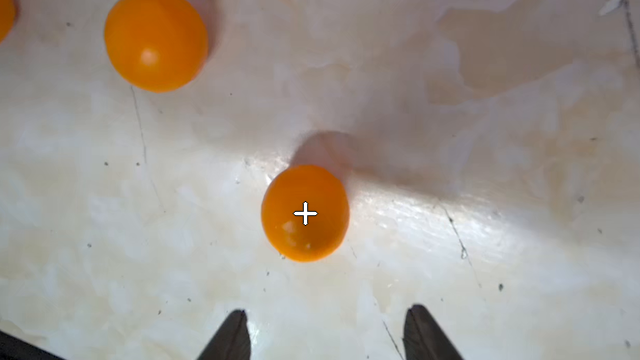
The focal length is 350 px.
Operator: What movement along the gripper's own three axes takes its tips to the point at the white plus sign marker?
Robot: left 0.007 m, up 0.010 m, forward 0.032 m
